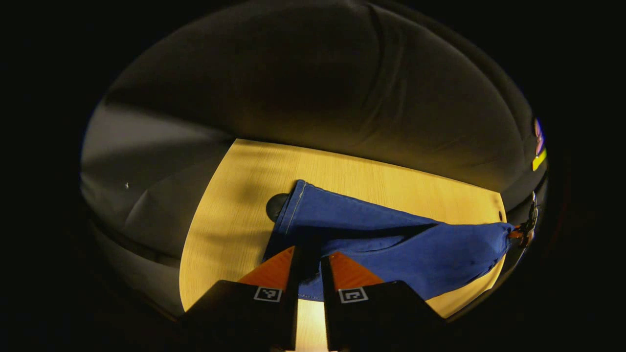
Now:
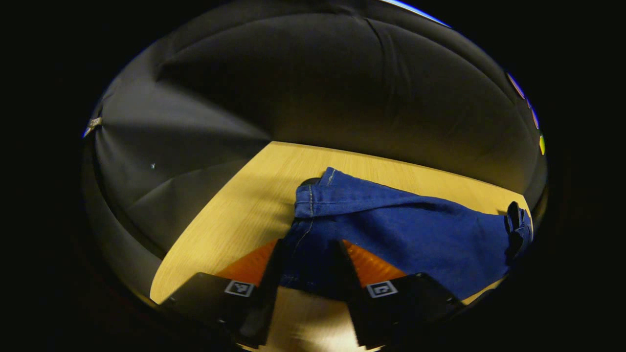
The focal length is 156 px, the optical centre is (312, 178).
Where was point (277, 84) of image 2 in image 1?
[232, 93]
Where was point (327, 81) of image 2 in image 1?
[289, 89]
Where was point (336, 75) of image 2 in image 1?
[300, 82]
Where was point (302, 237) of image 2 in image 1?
[277, 244]
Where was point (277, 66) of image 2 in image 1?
[228, 75]
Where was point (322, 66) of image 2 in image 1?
[282, 72]
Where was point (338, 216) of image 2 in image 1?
[304, 224]
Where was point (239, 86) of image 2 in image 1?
[193, 97]
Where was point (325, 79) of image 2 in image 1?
[286, 87]
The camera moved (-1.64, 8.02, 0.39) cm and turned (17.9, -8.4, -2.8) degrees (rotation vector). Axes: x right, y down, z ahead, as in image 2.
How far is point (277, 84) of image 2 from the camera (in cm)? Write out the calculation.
Match in image 1: (232, 93)
Lens distortion: too large to triangulate
Depth ≈ 17.3 cm
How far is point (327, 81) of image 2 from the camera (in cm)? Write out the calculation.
Match in image 1: (289, 89)
Lens distortion: too large to triangulate
Depth ≈ 16.3 cm
